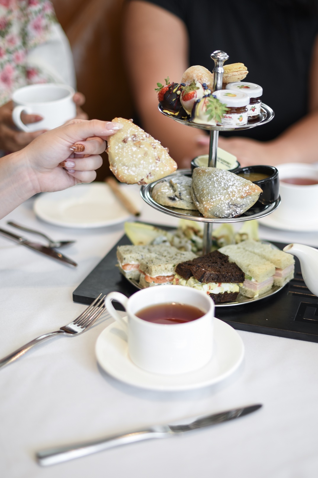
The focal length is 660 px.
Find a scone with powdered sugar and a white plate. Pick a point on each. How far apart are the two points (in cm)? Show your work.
Scone with powdered sugar: at (137, 155), depth ≈ 80.6 cm
White plate: at (170, 383), depth ≈ 69.6 cm
Gap in the image plane ≈ 25.5 cm
Depth gap = 80.6 - 69.6 = 11.0 cm
Distance = √(gap in the image plane² + depth gap²) = √(25.5² + 11.0²) = 27.8 cm
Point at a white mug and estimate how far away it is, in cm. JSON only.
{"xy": [166, 336], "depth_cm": 69.1}
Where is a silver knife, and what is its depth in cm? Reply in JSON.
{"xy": [137, 436], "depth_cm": 65.1}
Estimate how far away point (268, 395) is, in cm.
71.8
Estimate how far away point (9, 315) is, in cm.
85.8
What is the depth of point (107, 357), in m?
0.731
